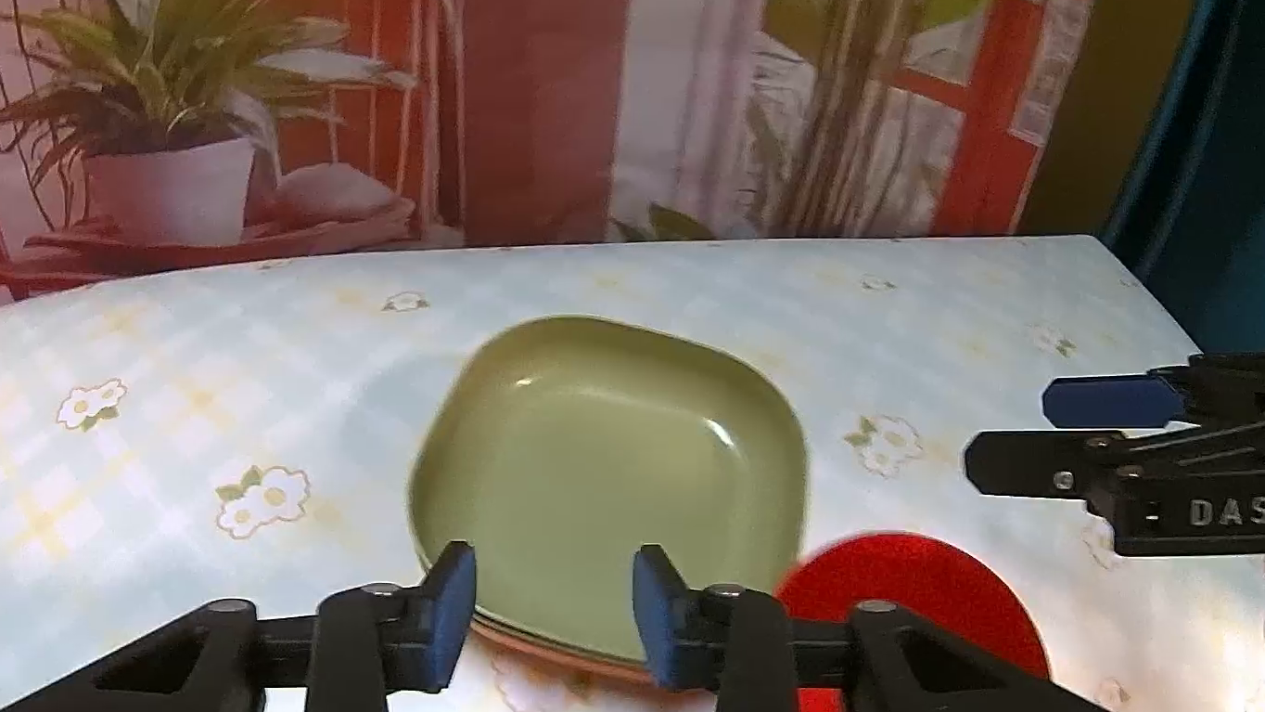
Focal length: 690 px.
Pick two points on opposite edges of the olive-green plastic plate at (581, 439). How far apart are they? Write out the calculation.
Physical size ≈ 15.3 cm
Edge pixels: (426, 440), (797, 544)
Apparent size = sqrt((797 - 426)^2 + (544 - 440)^2) = 385 px
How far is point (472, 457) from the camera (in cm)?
28.9
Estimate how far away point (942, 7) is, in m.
0.399
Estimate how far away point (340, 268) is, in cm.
43.1
